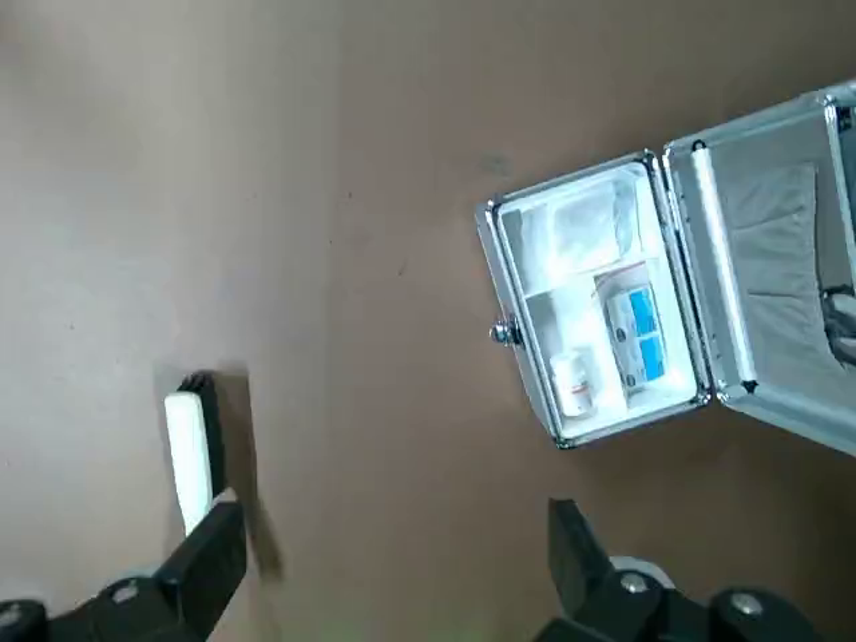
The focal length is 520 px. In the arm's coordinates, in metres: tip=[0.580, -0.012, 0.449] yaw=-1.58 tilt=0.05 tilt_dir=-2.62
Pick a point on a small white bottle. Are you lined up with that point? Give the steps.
Small white bottle: pixel (566, 364)
Going straight down, the gripper lands at: (413, 309)
Error right in the image ≈ 0.148 m
Error up in the image ≈ -0.042 m
Image right, in the arm's axes = (cos(yaw), sin(yaw)) = (cos(-1.58), sin(-1.58)) = (-0.009, -1.000)
Image up, in the arm's axes = (-sin(yaw), cos(yaw)) = (1.000, -0.009)
Move = error right × image right + error up × image up = 0.148 × (-0.009, -1.000) + (-0.042) × (1.000, -0.009) = (-0.043, -0.148) m
Goal = tip + move = (0.580, -0.012) + (-0.043, -0.148) = (0.537, -0.160) m
Distance to move = √((-0.043)² + (-0.148)²) = 0.154 m
Lined up (within 0.02 m)? 0.154 ≥ 0.02, so no
